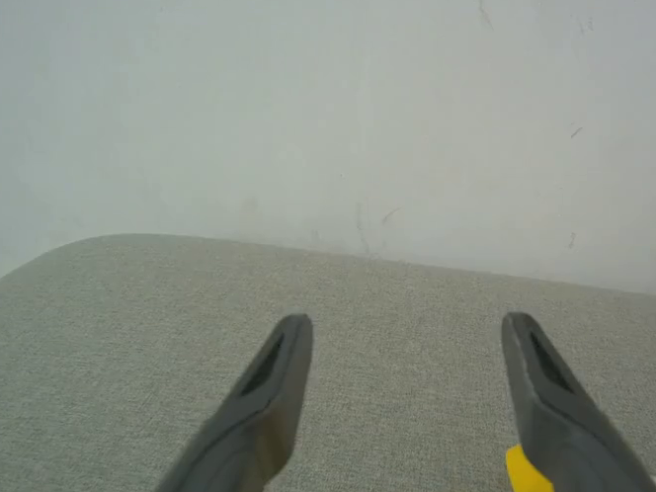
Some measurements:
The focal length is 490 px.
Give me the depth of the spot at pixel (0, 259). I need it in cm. 84 centimetres.
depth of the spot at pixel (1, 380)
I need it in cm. 34 centimetres.
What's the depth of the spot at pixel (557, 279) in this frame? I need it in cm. 58 centimetres.
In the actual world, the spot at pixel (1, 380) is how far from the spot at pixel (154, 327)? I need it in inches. 4 inches.
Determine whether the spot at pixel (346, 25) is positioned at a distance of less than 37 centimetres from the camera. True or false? False.
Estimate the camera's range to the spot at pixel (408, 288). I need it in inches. 17 inches.
